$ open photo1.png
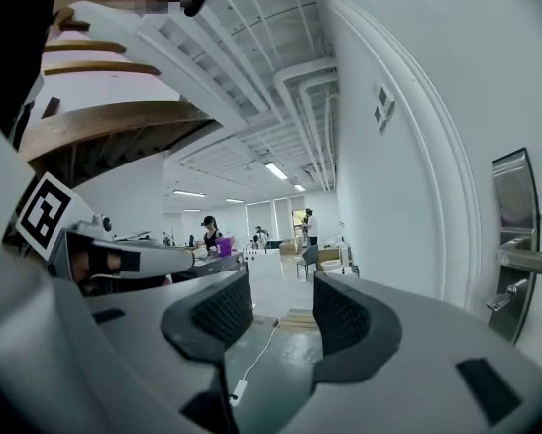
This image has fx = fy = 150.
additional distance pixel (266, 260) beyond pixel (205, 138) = 1.7 m
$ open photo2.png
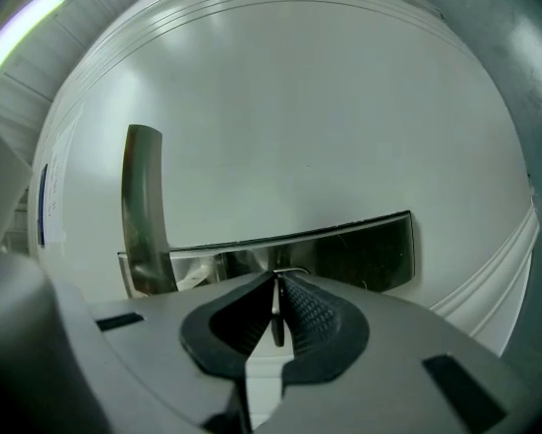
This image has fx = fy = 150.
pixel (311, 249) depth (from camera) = 0.1 m
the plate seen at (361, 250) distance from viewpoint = 0.1 m
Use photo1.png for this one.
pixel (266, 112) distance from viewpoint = 1.5 m
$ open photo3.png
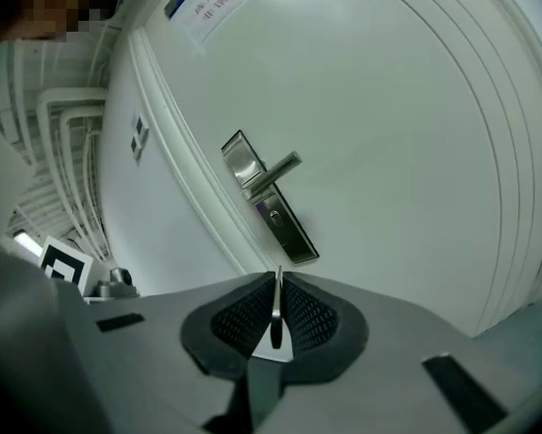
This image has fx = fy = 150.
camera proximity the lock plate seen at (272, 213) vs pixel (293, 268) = The lock plate seen at (272, 213)
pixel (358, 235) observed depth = 0.3 m
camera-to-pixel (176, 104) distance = 0.3 m
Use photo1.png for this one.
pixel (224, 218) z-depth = 4.5 m
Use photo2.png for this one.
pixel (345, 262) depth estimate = 0.1 m
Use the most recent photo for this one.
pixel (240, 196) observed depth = 0.4 m
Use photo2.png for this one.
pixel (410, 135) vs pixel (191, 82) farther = Pixel (191, 82)
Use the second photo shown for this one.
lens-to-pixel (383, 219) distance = 0.1 m
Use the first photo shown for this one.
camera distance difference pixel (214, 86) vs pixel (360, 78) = 0.6 m
